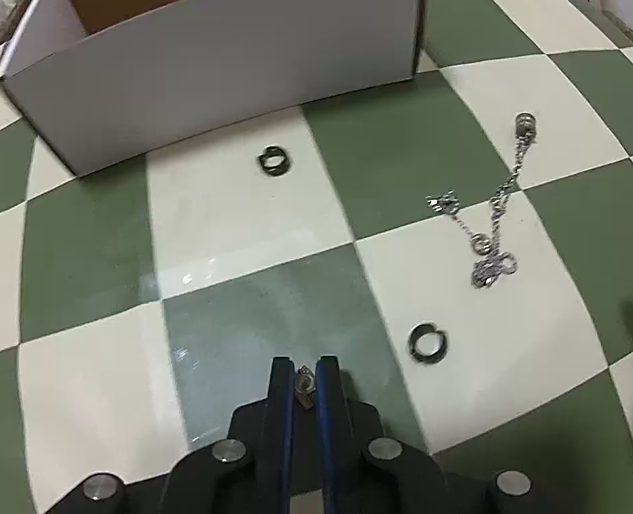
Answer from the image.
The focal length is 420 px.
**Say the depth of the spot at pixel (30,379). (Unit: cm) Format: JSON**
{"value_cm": 14.0}

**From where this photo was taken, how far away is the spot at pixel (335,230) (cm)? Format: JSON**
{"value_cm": 15.9}

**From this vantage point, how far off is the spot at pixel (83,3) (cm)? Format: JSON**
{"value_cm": 19.6}

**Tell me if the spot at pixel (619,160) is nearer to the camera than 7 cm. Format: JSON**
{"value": false}

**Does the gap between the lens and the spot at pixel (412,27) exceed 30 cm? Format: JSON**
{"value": false}

